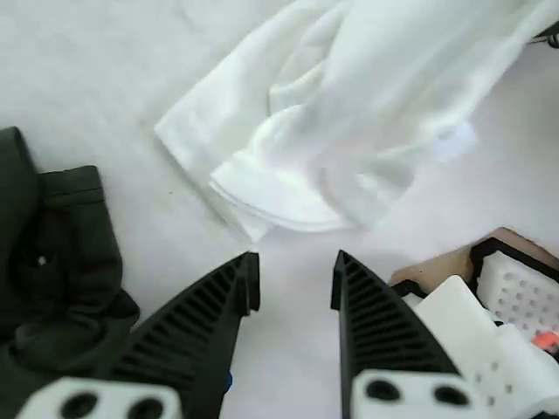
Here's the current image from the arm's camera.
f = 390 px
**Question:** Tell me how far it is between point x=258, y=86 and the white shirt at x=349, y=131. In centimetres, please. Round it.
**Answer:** About 5 centimetres.

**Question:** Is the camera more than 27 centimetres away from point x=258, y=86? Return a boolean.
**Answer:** False

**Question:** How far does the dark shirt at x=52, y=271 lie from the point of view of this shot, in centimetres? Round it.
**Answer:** About 21 centimetres.

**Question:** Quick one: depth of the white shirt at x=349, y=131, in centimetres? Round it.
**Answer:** About 19 centimetres.

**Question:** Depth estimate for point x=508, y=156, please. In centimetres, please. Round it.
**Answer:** About 20 centimetres.

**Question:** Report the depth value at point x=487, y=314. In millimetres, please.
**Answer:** About 209 millimetres.

